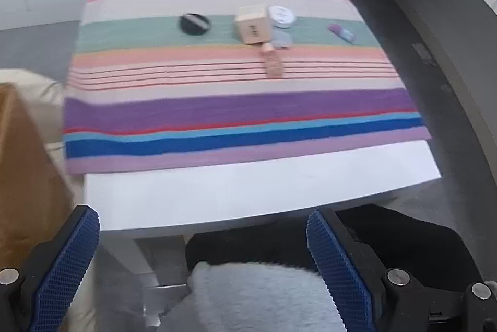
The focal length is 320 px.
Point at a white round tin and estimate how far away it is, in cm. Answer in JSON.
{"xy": [283, 15], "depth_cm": 57.3}
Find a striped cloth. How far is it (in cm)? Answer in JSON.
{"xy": [236, 108], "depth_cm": 46.1}
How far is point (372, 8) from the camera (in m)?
1.477
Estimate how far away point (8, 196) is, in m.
0.209
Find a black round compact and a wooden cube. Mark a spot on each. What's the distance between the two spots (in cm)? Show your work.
Black round compact: pixel (195, 23), depth ≈ 53.6 cm
Wooden cube: pixel (251, 28), depth ≈ 50.7 cm
Gap in the image plane ≈ 9.5 cm
Depth gap = 53.6 - 50.7 = 2.9 cm
Straight-line distance = sqrt(gap in the image plane^2 + depth gap^2) = sqrt(9.5^2 + 2.9^2) = 9.9 cm
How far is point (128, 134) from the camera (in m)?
0.422
